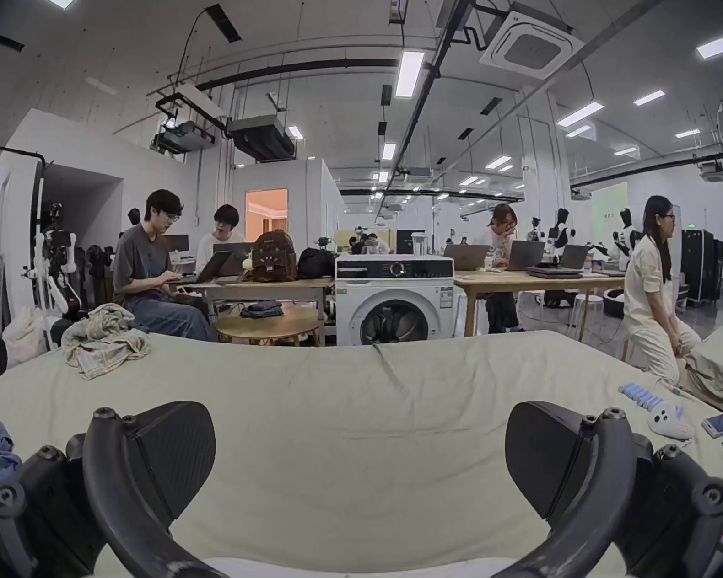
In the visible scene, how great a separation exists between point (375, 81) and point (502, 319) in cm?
593.5

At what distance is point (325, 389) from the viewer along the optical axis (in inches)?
22.24

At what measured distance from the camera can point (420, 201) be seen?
296.48 inches

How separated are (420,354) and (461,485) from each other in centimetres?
47.5

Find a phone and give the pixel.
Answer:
(720, 425)

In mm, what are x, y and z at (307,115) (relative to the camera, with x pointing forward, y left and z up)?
(5816, 1443, 4604)

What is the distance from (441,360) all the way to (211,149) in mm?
6570

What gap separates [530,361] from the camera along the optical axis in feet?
2.076

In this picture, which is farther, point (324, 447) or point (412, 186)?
point (412, 186)

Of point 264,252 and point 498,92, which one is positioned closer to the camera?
point 264,252

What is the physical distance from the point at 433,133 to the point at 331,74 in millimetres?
3840

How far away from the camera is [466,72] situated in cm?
416.3

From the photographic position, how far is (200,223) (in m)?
5.088

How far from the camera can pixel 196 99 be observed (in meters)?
2.755

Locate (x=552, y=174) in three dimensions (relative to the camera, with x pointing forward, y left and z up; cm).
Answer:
(504.1, -489.2, 284.9)

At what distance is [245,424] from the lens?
41.8 cm

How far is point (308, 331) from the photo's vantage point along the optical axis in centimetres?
144.1

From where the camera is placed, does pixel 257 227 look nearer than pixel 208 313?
No
